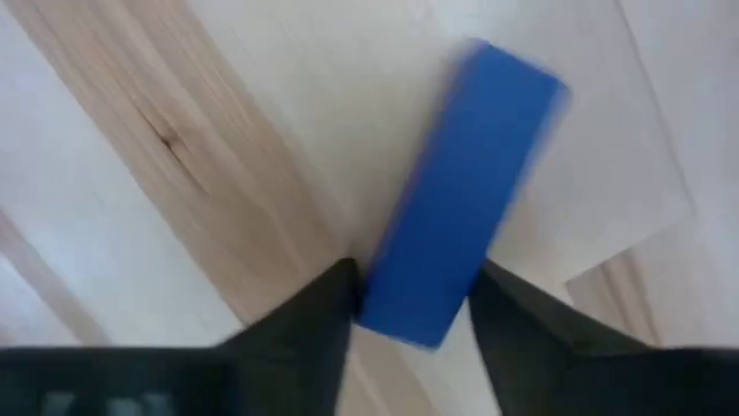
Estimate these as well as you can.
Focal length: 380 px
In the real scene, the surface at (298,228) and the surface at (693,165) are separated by 111 millimeters, point to point.
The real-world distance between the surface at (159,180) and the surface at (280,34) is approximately 48 millimeters.
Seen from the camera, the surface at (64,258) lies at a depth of 99 millimeters.
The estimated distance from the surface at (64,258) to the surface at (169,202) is 33 millimeters.
